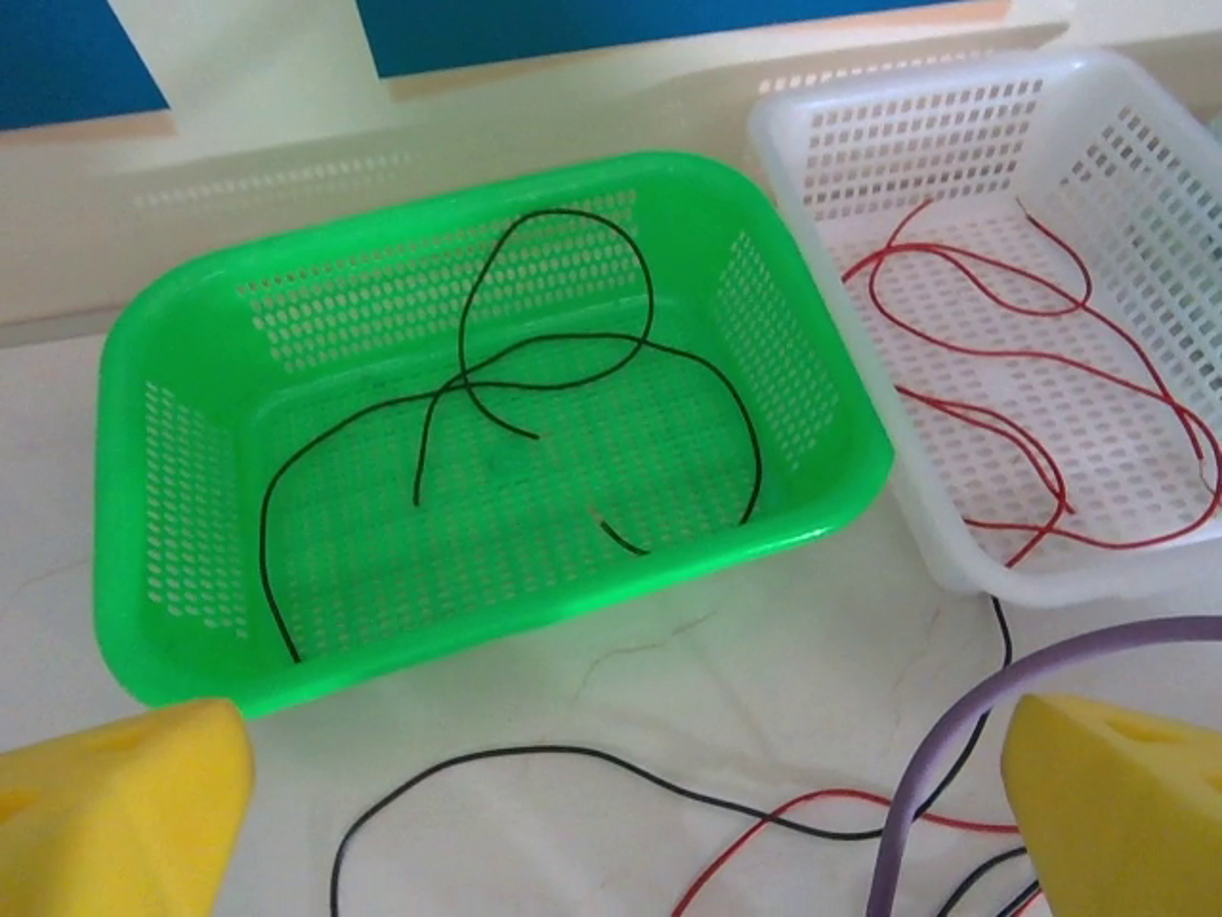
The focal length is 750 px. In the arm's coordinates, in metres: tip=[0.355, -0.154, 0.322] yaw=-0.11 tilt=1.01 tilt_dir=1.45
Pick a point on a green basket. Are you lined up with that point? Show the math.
Green basket: at (270, 339)
Spot straight below the gripper: (620, 875)
Error right in the picture ≈ -0.212 m
Error up in the picture ≈ 0.286 m
Picture right, in the arm's axes = (cos(yaw), sin(yaw)) = (cos(-0.11), sin(-0.11)) = (0.994, -0.110)
Picture up, in the arm's axes = (-sin(yaw), cos(yaw)) = (0.110, 0.994)
Move = error right · picture right + error up · picture up = -0.212 · (0.994, -0.110) + 0.286 · (0.110, 0.994) = (-0.179, 0.308) m
Goal = tip + move = (0.355, -0.154) + (-0.179, 0.308) = (0.176, 0.154) m
Distance to move = √((-0.179)² + 0.308²) = 0.356 m
Lined up (within 0.02 m)? 0.356 ≥ 0.02, so no
